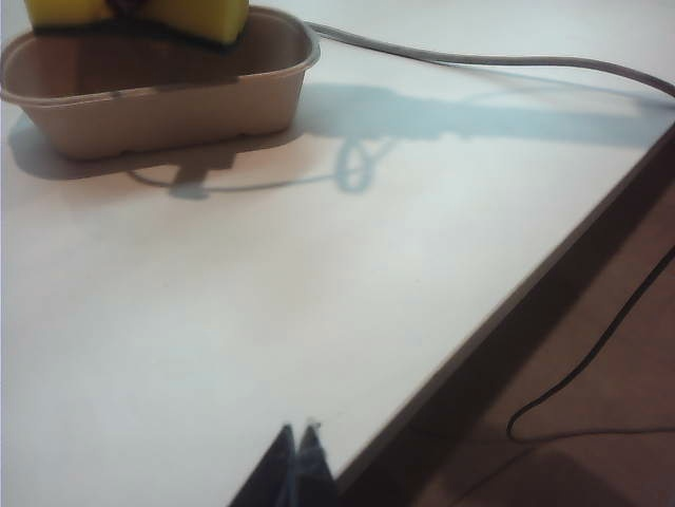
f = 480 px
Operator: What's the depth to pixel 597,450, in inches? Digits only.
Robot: 32
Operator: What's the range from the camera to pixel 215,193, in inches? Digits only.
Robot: 11
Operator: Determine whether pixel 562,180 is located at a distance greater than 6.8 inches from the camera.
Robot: Yep
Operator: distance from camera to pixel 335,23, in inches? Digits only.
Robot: 17
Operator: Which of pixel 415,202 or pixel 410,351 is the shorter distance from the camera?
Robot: pixel 410,351
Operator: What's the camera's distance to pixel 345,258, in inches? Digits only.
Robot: 10
